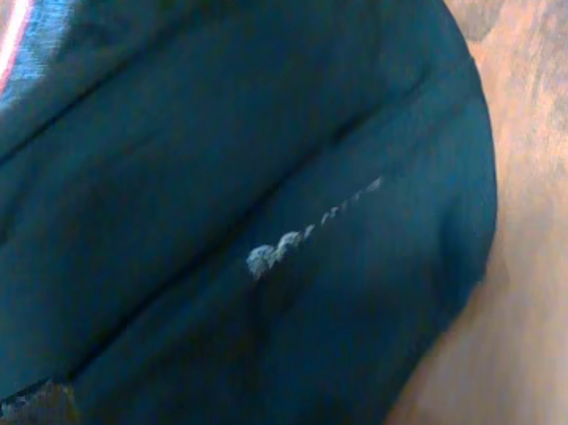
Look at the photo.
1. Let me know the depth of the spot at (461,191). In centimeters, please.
Estimated at 12.8 centimetres.
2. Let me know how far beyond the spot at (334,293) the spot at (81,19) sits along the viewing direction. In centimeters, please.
4.4 centimetres farther.
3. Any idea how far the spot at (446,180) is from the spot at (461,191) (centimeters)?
I get 0.5 centimetres.
